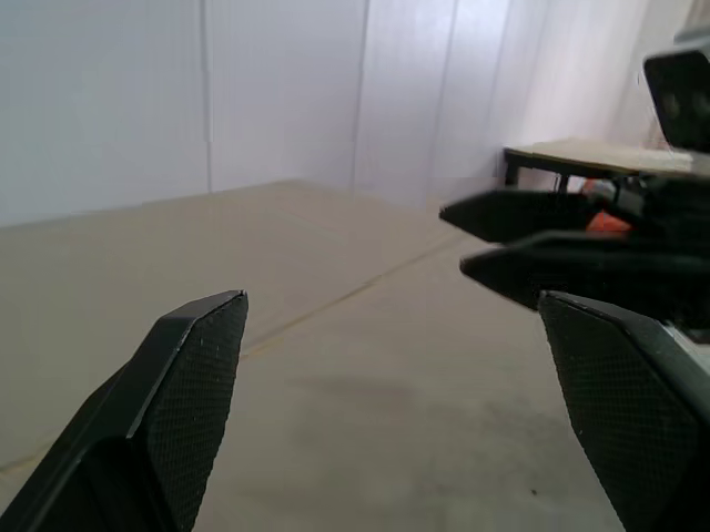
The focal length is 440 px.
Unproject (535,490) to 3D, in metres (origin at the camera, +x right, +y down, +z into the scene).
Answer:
(0.085, 0.104, 0.203)

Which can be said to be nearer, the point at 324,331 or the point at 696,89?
the point at 696,89

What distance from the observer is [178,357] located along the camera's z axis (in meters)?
0.068

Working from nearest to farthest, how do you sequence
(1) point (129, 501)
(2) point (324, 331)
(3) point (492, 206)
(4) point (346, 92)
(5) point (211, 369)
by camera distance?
(1) point (129, 501) < (5) point (211, 369) < (3) point (492, 206) < (2) point (324, 331) < (4) point (346, 92)

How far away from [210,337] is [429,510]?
6.20 inches

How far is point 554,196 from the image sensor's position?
19.4 centimetres

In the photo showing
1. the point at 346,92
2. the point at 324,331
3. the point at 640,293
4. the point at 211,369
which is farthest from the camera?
the point at 346,92

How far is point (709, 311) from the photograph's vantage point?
0.449 feet

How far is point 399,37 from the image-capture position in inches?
33.28

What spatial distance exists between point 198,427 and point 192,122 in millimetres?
631

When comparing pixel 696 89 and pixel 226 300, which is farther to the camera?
pixel 696 89

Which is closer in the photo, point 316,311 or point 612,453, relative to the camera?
point 612,453

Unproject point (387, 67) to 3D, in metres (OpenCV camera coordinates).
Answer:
(0.065, -0.395, 0.849)

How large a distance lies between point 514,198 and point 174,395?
175mm

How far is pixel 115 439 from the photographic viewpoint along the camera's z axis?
57 millimetres

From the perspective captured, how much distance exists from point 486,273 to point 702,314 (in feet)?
0.226

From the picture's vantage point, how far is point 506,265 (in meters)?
0.139

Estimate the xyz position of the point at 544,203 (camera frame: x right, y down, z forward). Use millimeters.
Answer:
(86, -30, 197)

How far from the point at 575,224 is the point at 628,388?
0.138 m

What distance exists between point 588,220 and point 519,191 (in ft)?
0.104

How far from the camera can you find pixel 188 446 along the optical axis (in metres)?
0.070

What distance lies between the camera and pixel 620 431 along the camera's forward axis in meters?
0.073

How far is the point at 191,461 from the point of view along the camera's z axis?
0.071m
